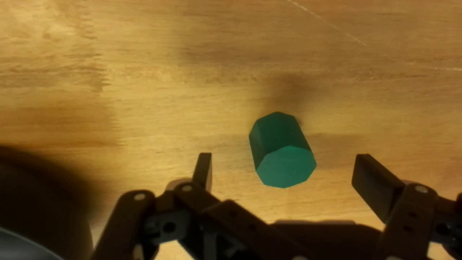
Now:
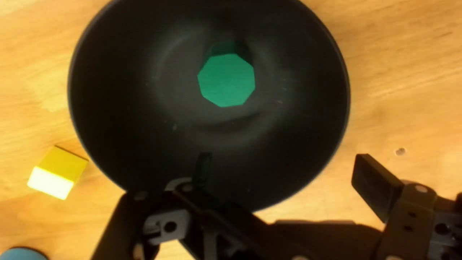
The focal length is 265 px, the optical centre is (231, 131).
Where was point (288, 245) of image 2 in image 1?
on the gripper
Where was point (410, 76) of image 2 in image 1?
hidden
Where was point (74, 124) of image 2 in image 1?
out of view
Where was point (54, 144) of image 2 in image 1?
out of view
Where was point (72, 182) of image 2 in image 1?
out of view
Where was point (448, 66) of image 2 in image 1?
hidden
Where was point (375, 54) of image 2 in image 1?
hidden
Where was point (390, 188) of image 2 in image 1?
on the gripper
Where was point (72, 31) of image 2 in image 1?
out of view
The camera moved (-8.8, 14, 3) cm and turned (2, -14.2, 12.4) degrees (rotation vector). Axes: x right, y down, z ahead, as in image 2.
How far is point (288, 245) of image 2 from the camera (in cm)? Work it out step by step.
Match in image 1: it moves with the camera, so can't triangulate
Depth by eye ≈ 7.4 cm
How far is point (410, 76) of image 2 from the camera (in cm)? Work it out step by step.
Match in image 1: hidden, so can't triangulate
Depth by eye ≈ 22.2 cm
